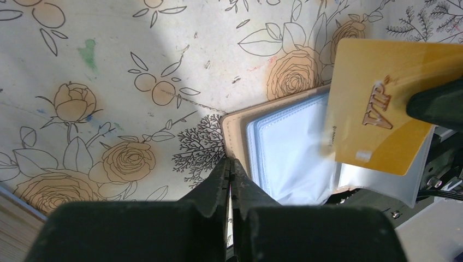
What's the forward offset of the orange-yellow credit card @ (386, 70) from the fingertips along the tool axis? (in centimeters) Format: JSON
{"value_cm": 2}
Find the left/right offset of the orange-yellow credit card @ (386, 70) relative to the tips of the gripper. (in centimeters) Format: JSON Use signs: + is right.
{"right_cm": 8}
